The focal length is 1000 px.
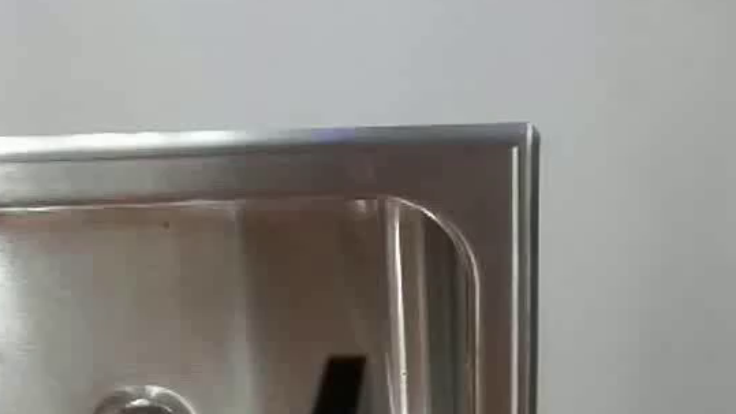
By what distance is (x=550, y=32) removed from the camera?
472 millimetres

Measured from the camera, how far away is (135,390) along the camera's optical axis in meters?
0.645

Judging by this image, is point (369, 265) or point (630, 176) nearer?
point (630, 176)

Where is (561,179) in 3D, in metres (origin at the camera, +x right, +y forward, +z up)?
(0.096, 0.490, 0.013)

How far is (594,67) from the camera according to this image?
18.72 inches

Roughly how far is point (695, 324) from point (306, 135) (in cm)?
22.2

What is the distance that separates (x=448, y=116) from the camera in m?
0.484

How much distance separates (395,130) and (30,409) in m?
0.326

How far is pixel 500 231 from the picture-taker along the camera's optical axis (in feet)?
1.619

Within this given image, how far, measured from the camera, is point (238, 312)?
2.055ft

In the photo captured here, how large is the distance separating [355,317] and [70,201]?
195 mm

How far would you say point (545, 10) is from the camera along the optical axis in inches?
18.50

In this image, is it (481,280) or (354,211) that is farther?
(354,211)

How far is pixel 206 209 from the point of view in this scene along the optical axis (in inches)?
24.00

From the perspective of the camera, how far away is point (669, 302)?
1.651ft

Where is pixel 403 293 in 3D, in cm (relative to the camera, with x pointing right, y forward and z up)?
(2.2, 60.1, -5.2)

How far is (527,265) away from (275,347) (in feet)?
0.657

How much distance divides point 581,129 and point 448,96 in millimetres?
67

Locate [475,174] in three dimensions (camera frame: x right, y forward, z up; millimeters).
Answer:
(53, 486, 16)

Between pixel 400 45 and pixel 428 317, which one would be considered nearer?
pixel 400 45

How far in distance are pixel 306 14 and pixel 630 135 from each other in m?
0.166
